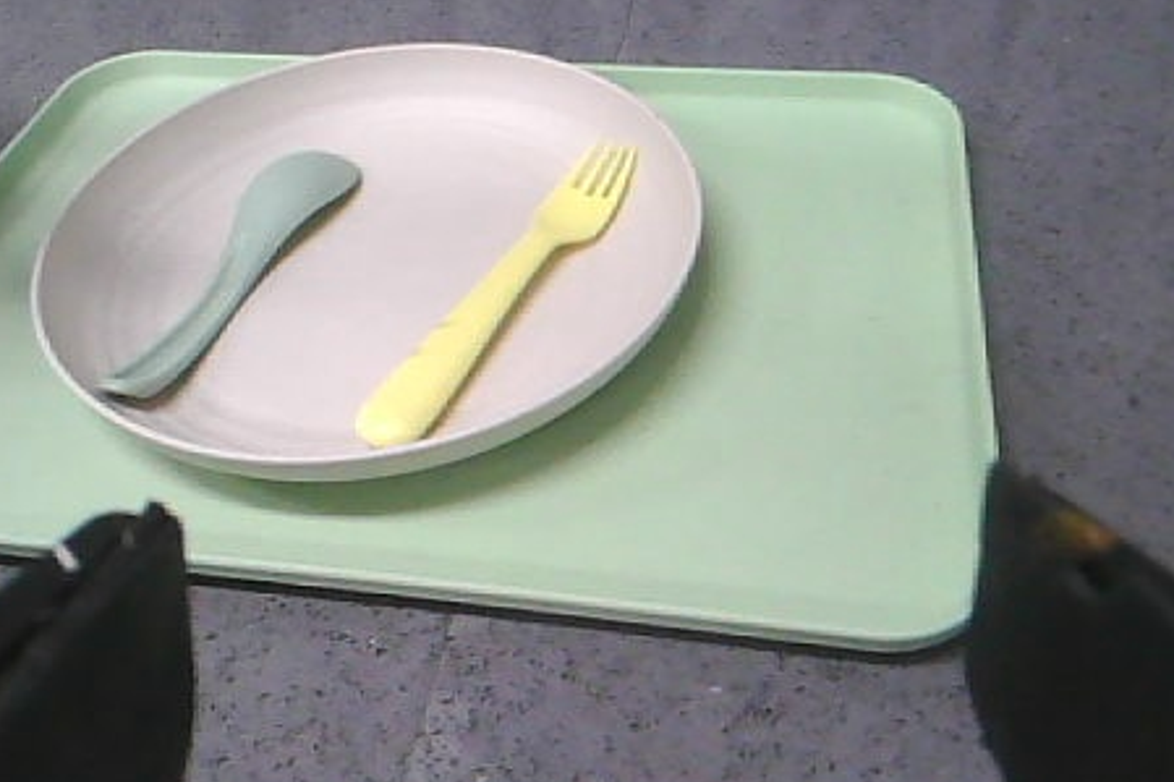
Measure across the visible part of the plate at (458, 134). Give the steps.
Physical span ≈ 22.0 cm
Edge pixels: (56, 368), (689, 157)
Span in pixels = √((689 − 56)² + (368 − 157)²) = 667 px
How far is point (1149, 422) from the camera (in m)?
0.384
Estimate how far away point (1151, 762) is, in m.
0.085
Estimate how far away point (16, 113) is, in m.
0.577
